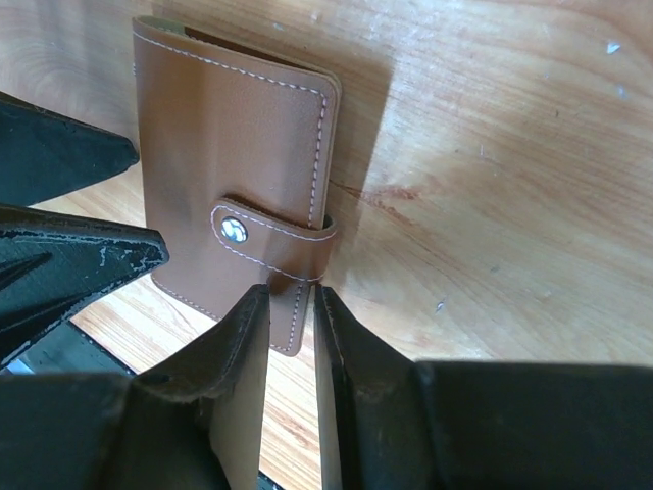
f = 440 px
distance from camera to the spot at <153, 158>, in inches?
5.9 in
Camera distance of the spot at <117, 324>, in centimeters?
26.3 cm
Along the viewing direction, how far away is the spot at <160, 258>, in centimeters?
14.0 cm
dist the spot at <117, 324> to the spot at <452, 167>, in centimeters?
22.9 cm
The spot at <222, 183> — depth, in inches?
5.4 in
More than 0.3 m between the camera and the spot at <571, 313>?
nope
